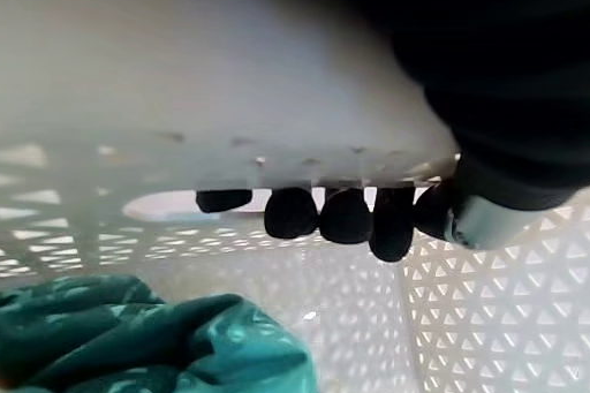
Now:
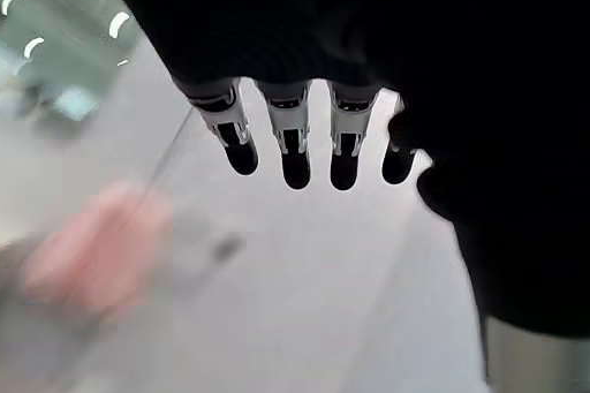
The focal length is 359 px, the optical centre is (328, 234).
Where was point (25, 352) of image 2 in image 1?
out of view
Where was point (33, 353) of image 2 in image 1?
out of view
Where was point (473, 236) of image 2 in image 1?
on the gripper
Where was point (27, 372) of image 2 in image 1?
out of view
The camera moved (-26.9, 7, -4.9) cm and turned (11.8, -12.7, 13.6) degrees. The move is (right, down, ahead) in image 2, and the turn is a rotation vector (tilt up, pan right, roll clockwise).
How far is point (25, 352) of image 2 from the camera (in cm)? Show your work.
Same point in image 1: out of view, so can't triangulate
Depth by eye: about 71.0 cm
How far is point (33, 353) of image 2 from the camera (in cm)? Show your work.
Same point in image 1: out of view, so can't triangulate
Depth by eye: about 71.6 cm
